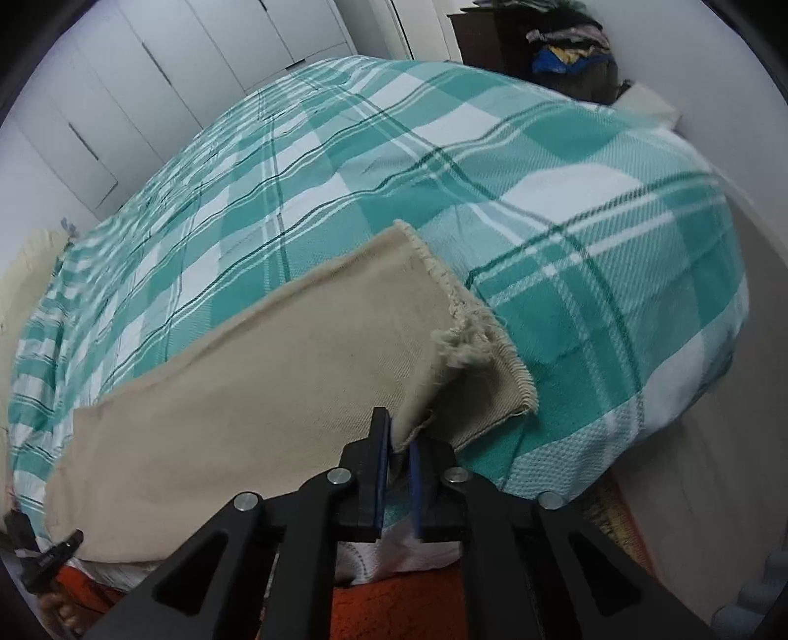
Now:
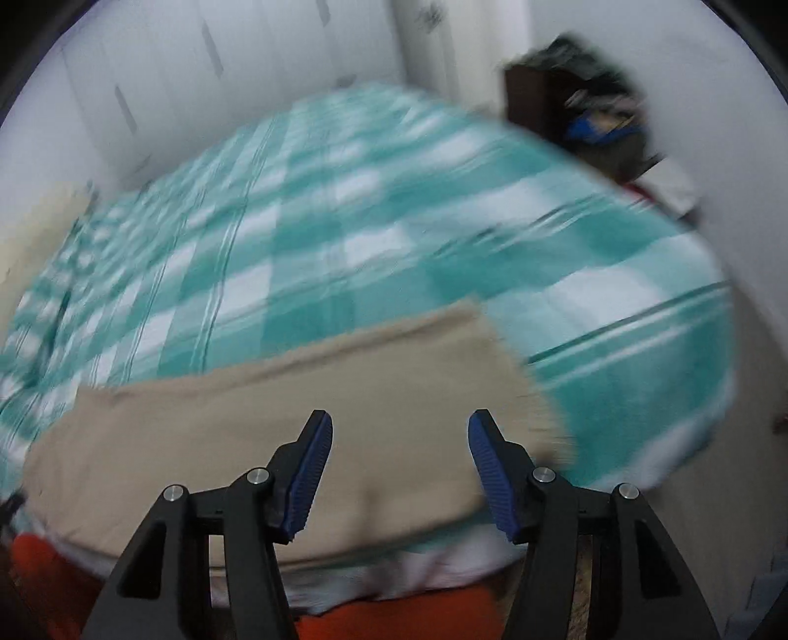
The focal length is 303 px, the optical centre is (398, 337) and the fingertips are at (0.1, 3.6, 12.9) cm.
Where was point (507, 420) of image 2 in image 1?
[439, 346]
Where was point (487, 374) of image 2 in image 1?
[418, 297]
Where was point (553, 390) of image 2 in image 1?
[502, 304]
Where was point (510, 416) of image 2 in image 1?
[443, 340]
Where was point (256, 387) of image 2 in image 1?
[204, 363]
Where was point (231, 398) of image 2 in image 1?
[185, 379]
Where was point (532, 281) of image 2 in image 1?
[479, 194]
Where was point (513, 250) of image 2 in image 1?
[457, 169]
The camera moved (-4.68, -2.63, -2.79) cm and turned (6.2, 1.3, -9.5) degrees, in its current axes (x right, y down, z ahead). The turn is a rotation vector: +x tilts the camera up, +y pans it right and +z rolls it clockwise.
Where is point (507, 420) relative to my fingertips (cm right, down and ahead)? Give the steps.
In image 1: (439, 346)
Lens distortion: too large to triangulate
Estimated depth ≈ 16.6 cm
Right of the camera ≈ 6.4 cm
Down from the camera ≈ 4.9 cm
From the fingertips = (right, down, depth) - fingertips = (6.4, 4.9, 16.6) - (0.1, 3.6, 12.9) = (6.3, 1.3, 3.7) cm
Would the fingertips close on that exact spot? no
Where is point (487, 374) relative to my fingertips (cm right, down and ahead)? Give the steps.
In image 1: (418, 297)
Lens distortion: small
With the camera's turn undone = (418, 297) rotated by (-6.2, -1.3, 9.5) degrees = (415, 333)
Shift in x = 415 - 487 = -72 px
Pixels from centre = 415 - 398 = 17 px
Depth = (focal length · move right - pixels from centre · move ahead) / shift = (303 · (-4.68) - 17 · (-2.79)) / (-72) = (-1418.04 - (-47.43)) / (-72) = -1370.61 / (-72) = 19.0 cm
Right of the camera ≈ 5.8 cm
Down from the camera ≈ 2.4 cm
From the fingertips = (right, down, depth) - fingertips = (5.8, 2.4, 19.0) - (0.1, 3.6, 12.9) = (5.7, -1.2, 6.1) cm
Would the fingertips close on that exact spot? no
